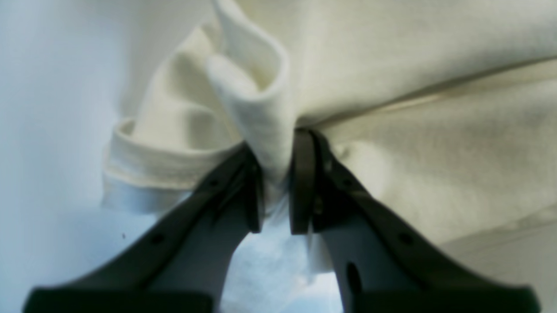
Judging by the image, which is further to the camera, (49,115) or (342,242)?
(49,115)

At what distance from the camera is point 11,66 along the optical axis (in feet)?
0.373

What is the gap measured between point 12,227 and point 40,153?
2.43 inches

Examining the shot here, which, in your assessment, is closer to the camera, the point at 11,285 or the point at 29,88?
the point at 29,88

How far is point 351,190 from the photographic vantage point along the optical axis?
78 millimetres

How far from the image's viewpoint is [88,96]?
0.381 ft

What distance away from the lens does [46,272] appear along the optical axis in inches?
6.12

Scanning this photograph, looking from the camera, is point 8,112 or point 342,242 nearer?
point 342,242

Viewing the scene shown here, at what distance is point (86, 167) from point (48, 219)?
0.158 ft

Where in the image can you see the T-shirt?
(263, 112)

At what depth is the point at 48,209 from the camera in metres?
0.139

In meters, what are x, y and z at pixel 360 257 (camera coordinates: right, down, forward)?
(0.024, 0.030, 0.070)

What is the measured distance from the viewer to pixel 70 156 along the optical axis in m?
0.127

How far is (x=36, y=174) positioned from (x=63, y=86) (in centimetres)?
5.5

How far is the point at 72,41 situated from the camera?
0.109m

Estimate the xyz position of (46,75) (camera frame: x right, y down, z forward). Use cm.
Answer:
(-10.9, -3.8, 11.4)

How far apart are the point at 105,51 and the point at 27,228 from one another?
123 mm

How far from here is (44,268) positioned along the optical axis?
6.09 inches
